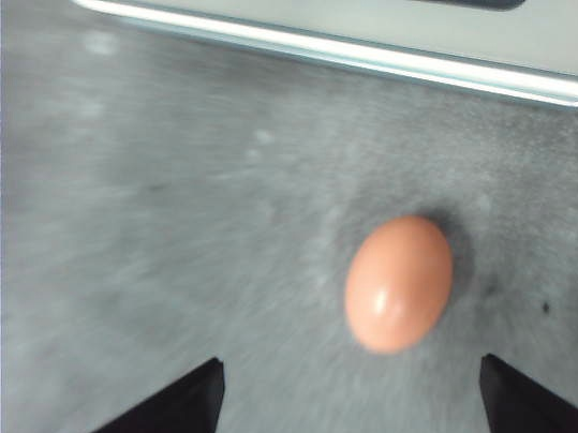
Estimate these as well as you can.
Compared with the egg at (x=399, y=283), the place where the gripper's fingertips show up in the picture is lower.
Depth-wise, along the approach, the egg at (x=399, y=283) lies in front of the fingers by 7.1 cm.
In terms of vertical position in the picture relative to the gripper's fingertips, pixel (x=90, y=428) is further down.
